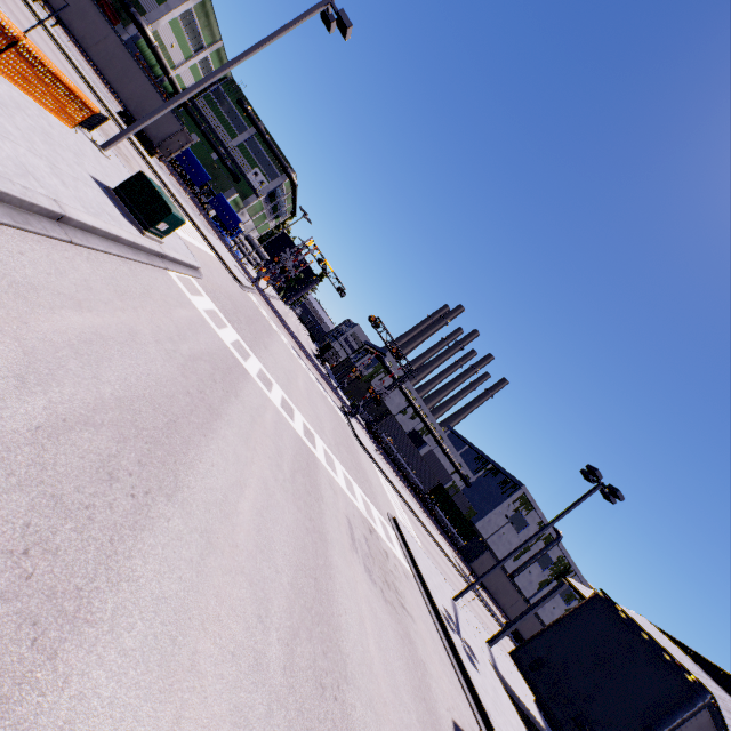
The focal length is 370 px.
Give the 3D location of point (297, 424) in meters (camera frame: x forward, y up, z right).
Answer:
(13.89, -2.24, -2.58)

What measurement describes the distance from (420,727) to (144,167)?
96.0ft

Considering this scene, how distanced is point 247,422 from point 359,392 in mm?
56404

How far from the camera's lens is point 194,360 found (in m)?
8.38

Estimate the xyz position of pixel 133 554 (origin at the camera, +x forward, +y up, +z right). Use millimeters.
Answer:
(3441, -1780, -2189)

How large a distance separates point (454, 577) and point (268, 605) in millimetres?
29379

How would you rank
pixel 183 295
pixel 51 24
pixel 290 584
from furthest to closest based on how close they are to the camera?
1. pixel 51 24
2. pixel 183 295
3. pixel 290 584

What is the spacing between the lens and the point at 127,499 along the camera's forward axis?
3.82 metres

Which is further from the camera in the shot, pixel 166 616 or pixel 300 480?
pixel 300 480

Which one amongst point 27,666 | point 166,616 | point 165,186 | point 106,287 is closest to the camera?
point 27,666

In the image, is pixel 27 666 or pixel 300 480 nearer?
pixel 27 666

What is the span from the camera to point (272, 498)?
7.21 metres

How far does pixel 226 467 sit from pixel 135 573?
3006 mm

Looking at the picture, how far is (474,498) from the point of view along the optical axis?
67312 mm

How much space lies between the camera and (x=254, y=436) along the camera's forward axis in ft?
28.2

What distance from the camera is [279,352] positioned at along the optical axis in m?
23.1

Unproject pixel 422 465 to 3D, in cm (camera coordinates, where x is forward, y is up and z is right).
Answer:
(4978, -1361, 770)

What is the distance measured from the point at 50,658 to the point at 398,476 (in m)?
44.3

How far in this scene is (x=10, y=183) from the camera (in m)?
5.36

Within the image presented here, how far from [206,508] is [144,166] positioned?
2651 cm

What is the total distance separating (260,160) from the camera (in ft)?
192

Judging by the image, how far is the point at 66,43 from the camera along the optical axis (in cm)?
3073

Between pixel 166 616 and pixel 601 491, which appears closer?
pixel 166 616
